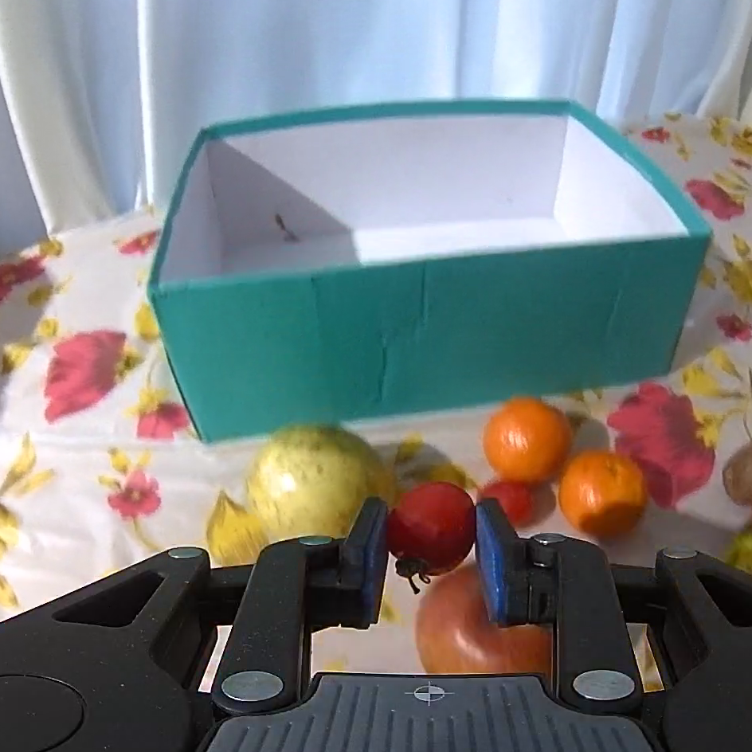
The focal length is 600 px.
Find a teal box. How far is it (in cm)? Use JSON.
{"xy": [445, 294], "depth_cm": 27.6}
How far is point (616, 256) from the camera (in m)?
0.281
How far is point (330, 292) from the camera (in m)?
0.263
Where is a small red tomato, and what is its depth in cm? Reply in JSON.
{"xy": [432, 520], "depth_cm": 13.7}
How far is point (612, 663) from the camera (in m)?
0.064
